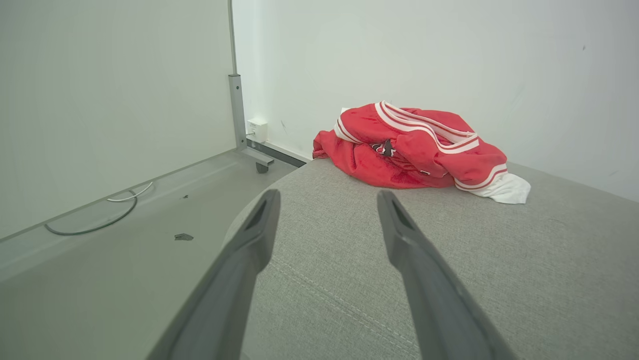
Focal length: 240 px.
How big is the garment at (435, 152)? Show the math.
Actual size ≈ 30.7 cm
Opposite edges: (318, 133), (505, 164)
Size in pixels = √((505 − 318)² + (164 − 133)²) = 190 px
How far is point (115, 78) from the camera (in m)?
0.628
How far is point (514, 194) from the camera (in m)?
0.332
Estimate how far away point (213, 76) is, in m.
0.849
